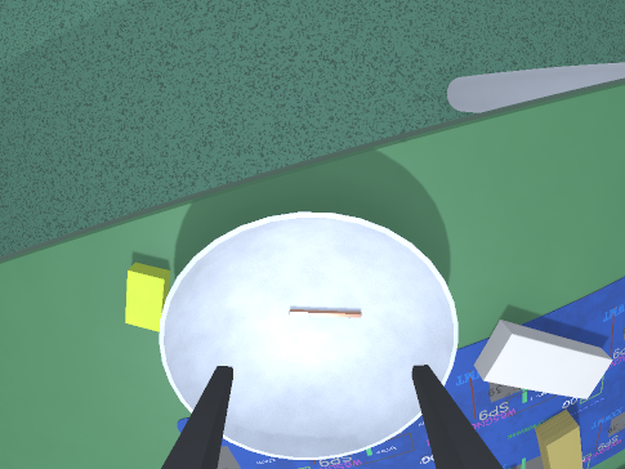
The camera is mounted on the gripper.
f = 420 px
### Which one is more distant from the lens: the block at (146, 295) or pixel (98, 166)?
pixel (98, 166)

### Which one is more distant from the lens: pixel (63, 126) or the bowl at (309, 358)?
pixel (63, 126)

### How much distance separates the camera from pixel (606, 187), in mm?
275 mm

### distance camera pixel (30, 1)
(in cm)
85.6 cm

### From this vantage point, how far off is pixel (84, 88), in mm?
948 mm

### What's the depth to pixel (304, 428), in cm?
29.1 cm

